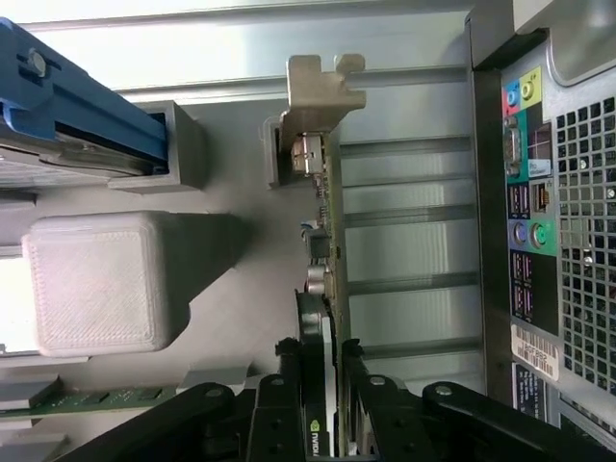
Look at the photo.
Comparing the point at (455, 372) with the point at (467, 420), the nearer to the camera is the point at (467, 420).
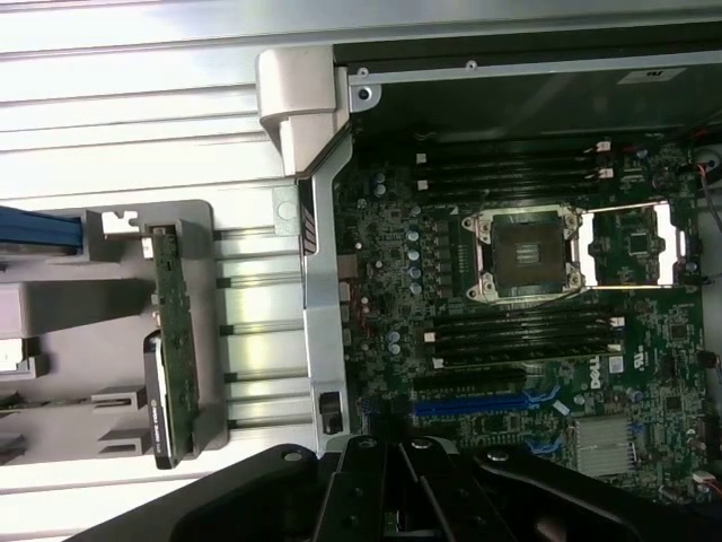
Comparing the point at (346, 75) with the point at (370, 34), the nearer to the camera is the point at (346, 75).
